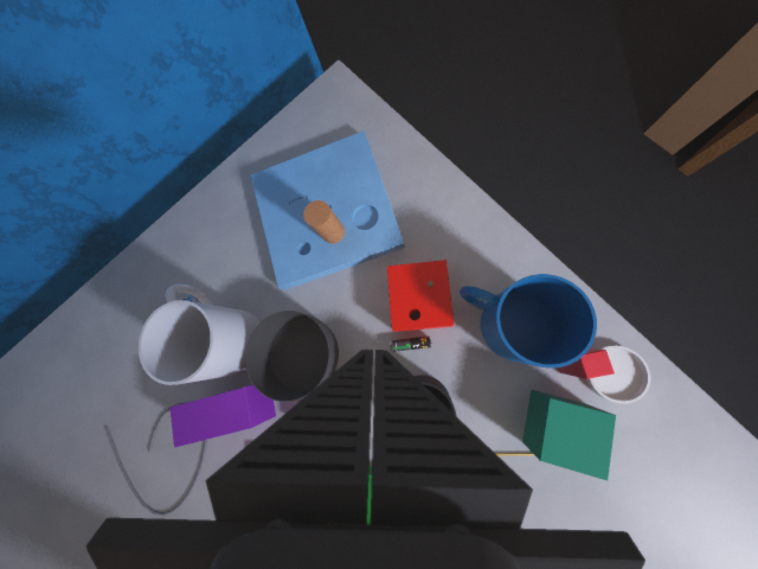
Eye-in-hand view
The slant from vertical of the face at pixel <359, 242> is 90 deg.
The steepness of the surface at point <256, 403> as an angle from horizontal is 90 deg.
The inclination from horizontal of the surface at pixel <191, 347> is 90 deg.
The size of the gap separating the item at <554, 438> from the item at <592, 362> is 3 centimeters.
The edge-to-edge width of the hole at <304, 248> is 2 centimeters.
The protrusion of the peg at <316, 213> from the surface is 6 centimeters.
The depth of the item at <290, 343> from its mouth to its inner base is 5 centimeters.
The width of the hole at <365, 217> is 4 centimeters.
